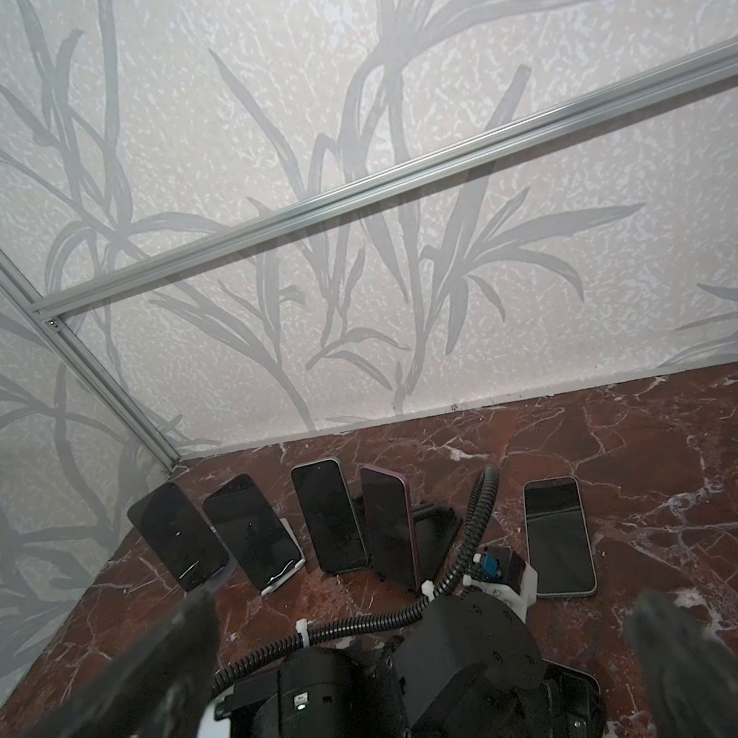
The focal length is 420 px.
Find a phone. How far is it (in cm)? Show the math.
Position in the image: (555, 518)
Endpoints: (545, 479), (567, 596)
Apparent size = √((567 − 545)² + (596 − 479)²) = 119 px
Real size ≈ 14.2 cm
Depth = focal length × real size ÷ apparent size = 420 × 14.2 ÷ 119 = 50.1 cm
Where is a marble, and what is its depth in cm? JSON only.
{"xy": [719, 521], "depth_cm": 46.4}
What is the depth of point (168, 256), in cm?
69.4
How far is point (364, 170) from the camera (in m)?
0.596
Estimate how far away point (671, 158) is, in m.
0.535
